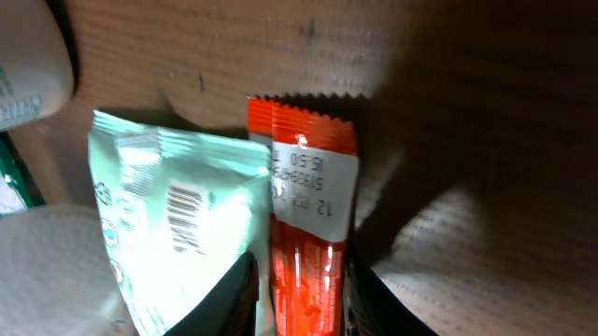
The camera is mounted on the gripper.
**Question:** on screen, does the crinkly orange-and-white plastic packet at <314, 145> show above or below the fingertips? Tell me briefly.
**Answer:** The crinkly orange-and-white plastic packet at <314, 145> appears above the fingertips in the camera image.

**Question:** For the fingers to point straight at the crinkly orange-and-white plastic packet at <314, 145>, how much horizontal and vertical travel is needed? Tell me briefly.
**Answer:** Approximately 0.5 cm right and 4.6 cm up.

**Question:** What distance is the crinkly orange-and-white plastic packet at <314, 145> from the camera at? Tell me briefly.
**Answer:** Roughly 7.2 cm from the viewpoint.

